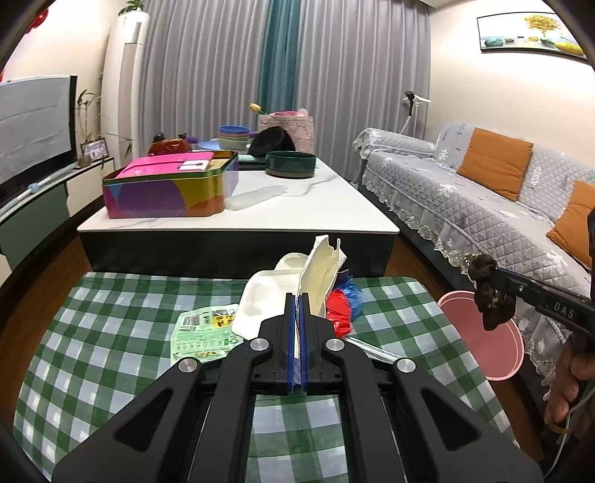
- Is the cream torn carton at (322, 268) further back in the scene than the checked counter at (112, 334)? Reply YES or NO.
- NO
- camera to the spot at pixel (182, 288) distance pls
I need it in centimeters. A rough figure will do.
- 34 centimeters
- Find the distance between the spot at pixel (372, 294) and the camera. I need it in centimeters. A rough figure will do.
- 37 centimeters
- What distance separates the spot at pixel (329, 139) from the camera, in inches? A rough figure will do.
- 80 inches
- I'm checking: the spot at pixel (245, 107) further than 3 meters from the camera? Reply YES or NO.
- NO
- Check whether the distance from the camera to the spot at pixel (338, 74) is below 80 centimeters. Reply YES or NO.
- NO
